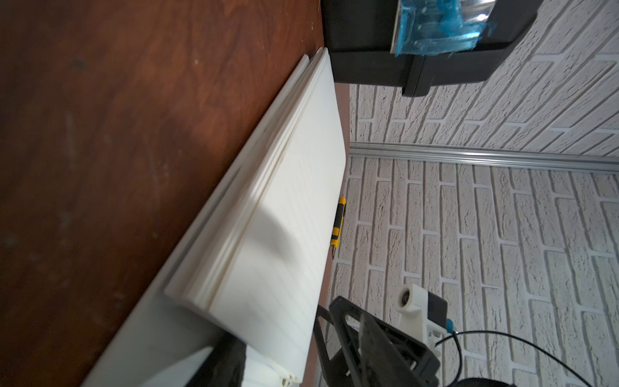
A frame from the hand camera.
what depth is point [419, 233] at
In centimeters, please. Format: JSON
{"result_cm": 62.5}
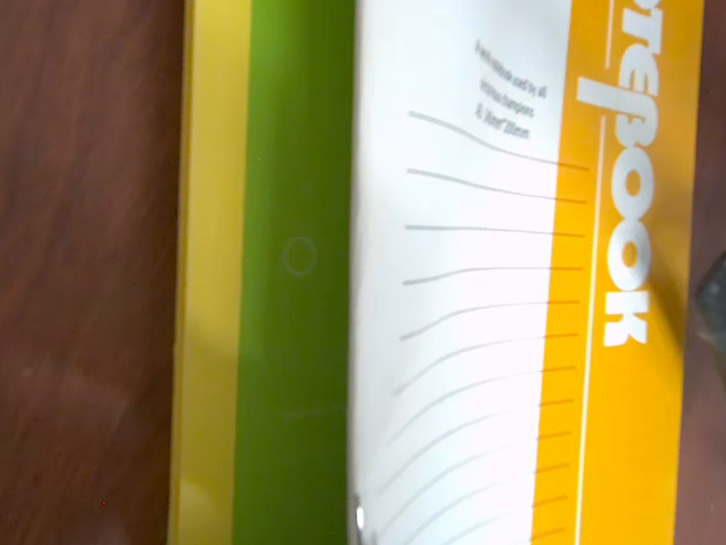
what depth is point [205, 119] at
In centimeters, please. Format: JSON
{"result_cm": 9.9}
